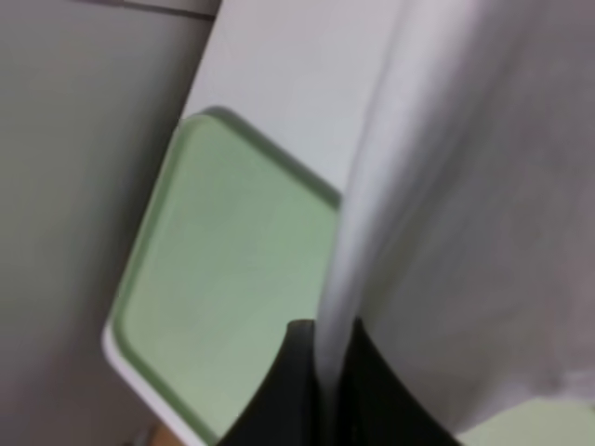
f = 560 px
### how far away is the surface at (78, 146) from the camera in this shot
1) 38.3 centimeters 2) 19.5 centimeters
1) 38.3 centimeters

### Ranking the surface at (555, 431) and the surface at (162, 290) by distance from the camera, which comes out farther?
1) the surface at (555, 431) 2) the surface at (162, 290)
2) the surface at (162, 290)

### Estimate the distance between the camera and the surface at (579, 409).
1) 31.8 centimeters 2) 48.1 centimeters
1) 31.8 centimeters

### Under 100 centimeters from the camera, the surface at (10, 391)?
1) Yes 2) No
1) Yes

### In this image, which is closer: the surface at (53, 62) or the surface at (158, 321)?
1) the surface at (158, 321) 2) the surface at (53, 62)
2) the surface at (53, 62)

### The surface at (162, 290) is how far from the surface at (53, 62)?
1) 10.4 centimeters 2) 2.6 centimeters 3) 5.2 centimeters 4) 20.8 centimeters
4) 20.8 centimeters

